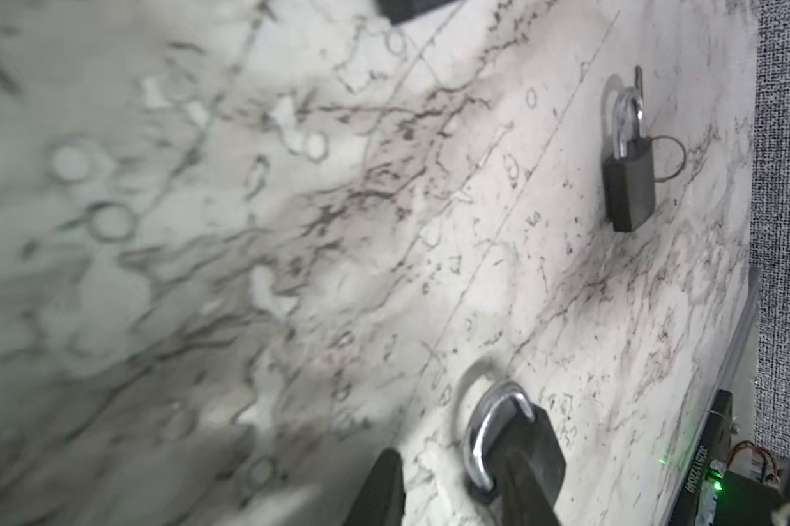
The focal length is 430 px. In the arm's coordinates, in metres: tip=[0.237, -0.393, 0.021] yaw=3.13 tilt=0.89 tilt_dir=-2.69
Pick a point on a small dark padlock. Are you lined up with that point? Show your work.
Small dark padlock: at (630, 182)
Going straight down, the gripper lands at: (404, 453)
Offset right in the image ~ 0.109 m
Offset up in the image ~ 0.061 m
Image right, in the arm's axes = (cos(yaw), sin(yaw)) = (cos(3.13), sin(3.13)) = (-1.000, 0.012)
Image up, in the arm's axes = (-sin(yaw), cos(yaw)) = (-0.012, -1.000)
Move = offset right * image right + offset up * image up = 0.109 * (-1.000, 0.012) + 0.061 * (-0.012, -1.000) = (-0.110, -0.060) m
New position = tip + move = (0.237, -0.393) + (-0.110, -0.060) = (0.127, -0.453) m
Distance to move = sqrt((-0.110)**2 + (-0.060)**2) = 0.125 m
Lined up (within 0.02 m)? 0.125 >= 0.02, so no
